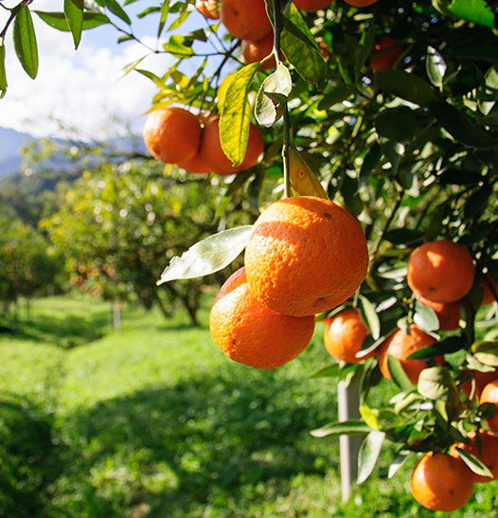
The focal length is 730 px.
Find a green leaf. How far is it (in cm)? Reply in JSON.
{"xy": [237, 115], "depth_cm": 47.8}
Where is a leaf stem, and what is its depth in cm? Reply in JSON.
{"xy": [386, 225], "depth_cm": 72.9}
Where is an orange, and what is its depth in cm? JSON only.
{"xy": [305, 256], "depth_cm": 45.8}
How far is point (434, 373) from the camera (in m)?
0.61
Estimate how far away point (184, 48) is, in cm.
62.6
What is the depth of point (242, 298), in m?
0.51
